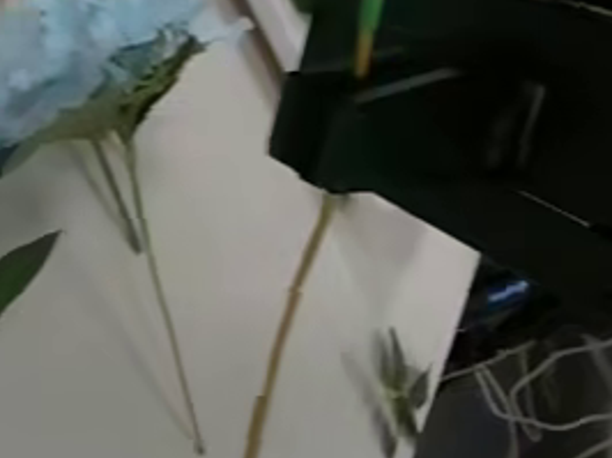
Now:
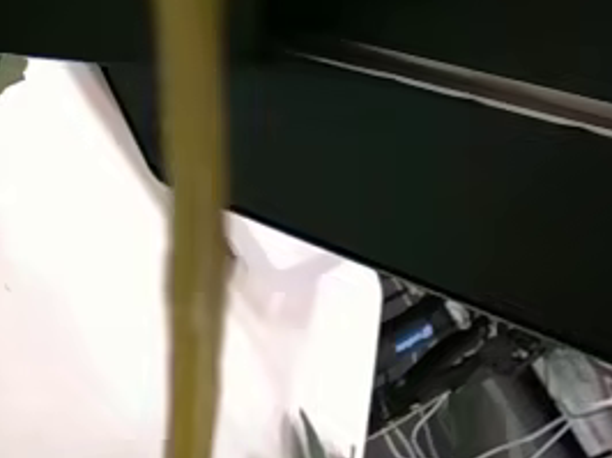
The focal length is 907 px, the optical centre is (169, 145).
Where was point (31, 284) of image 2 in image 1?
[193, 199]
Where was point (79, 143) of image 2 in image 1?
[234, 95]
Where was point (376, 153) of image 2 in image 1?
moved
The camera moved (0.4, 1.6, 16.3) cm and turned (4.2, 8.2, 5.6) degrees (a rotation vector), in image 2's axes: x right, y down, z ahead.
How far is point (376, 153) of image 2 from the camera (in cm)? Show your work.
In image 1: it moved, so can't triangulate
Depth ≈ 8.4 cm
